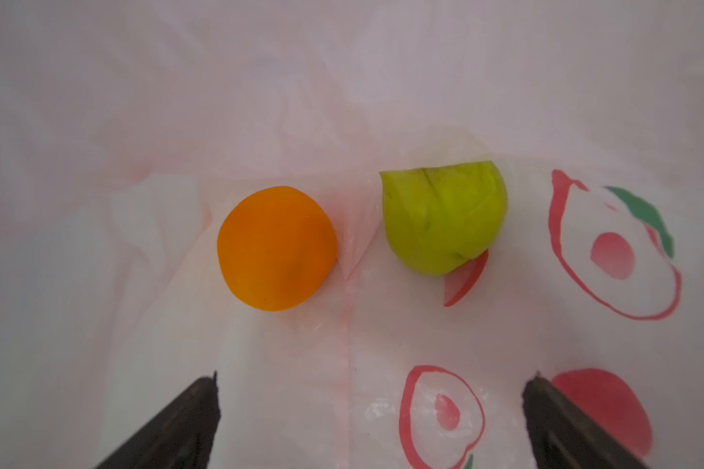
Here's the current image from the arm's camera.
Give the end-effector-frame move to the fruit at (444, 205), all three parts. (Unit: cm) Digits only. Count right and up and forward as positive. -> (+3.7, +2.0, +8.7)
Q: lateral offset of the orange from the end effector's fingertips. (Unit: cm) Digits only. Positive means right. -> -5.4
Estimate how much forward motion is left before the fingertips draw level with the orange. (Unit: cm) Digits only. -> 9.8
